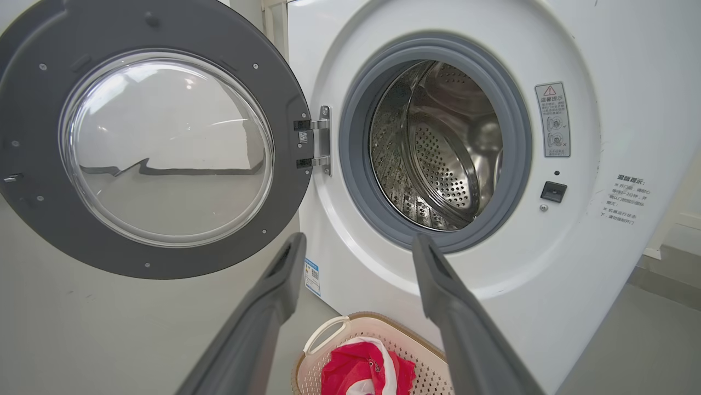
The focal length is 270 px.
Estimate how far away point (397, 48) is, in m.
0.403
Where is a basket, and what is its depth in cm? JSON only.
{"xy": [339, 334], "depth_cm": 56.2}
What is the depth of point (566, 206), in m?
0.315
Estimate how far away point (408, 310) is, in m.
0.538
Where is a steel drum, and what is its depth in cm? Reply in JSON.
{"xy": [438, 148], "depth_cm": 80.3}
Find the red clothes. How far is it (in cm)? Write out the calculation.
Location: (364, 370)
Endpoints: (325, 365), (415, 365)
Apparent span = 415 - 325 = 90 px
Physical span ≈ 18.1 cm
Depth = focal length × physical span / apparent span = 270 × 18.1 / 90 = 54.3 cm
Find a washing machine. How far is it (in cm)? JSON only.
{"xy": [602, 136], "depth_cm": 26.0}
